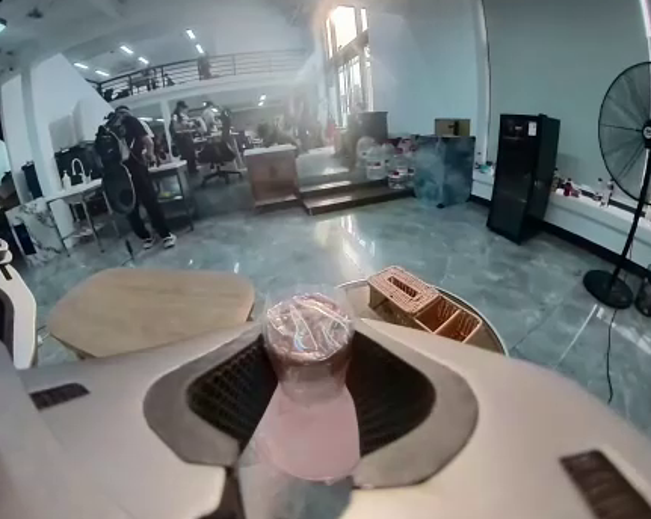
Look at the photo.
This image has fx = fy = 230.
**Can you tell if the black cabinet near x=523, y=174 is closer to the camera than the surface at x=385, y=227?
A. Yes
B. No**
A

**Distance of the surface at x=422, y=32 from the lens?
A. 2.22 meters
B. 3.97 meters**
A

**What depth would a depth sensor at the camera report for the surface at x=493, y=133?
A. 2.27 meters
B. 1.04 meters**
A

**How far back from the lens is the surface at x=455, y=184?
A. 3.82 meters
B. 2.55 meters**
B

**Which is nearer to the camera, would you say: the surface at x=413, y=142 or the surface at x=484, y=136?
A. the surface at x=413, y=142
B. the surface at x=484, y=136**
B

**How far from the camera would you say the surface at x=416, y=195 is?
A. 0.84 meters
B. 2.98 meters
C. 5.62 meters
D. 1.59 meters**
B

